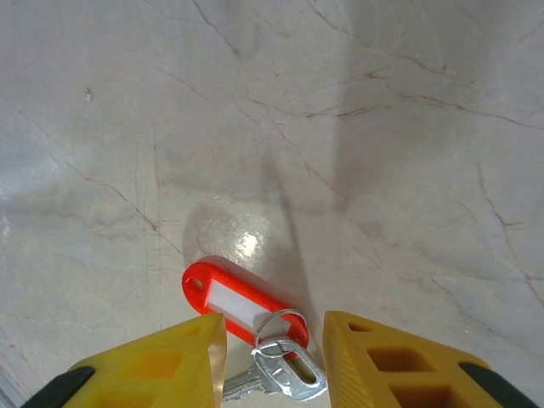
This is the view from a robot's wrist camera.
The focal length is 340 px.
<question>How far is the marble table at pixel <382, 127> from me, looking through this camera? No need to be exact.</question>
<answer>about 0.09 meters</answer>
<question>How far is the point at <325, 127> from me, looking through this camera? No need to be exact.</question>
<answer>about 0.09 meters</answer>
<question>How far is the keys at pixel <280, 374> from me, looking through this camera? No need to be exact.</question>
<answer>about 0.12 meters</answer>
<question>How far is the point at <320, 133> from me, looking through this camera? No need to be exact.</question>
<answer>about 0.09 meters</answer>
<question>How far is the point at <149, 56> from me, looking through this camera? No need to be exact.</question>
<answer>about 0.11 meters</answer>
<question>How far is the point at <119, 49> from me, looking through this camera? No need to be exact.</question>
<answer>about 0.11 meters</answer>
